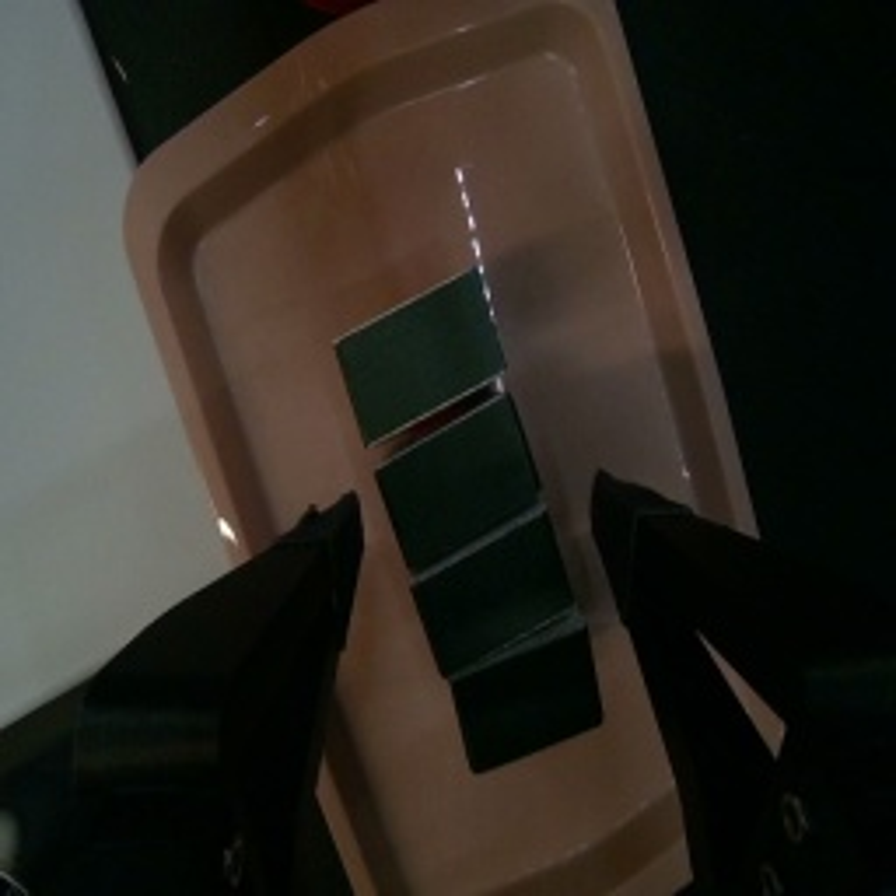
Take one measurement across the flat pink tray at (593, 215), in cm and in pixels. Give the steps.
Real span ≈ 15.8 cm
Edges: (222, 533), (724, 391)
Span in pixels = sqrt((724 - 222)^2 + (533 - 391)^2) = 522 px
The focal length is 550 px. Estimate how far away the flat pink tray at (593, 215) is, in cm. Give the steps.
Distance = focal length * real span / span in pixels = 550 * 15.8 / 522 = 16.6 cm
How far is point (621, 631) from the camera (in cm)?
18.6
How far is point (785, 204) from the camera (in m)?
0.184
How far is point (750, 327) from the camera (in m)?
0.185
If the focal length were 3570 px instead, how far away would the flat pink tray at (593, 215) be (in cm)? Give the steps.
Distance = focal length * real span / span in pixels = 3570 * 15.8 / 522 = 108.1 cm
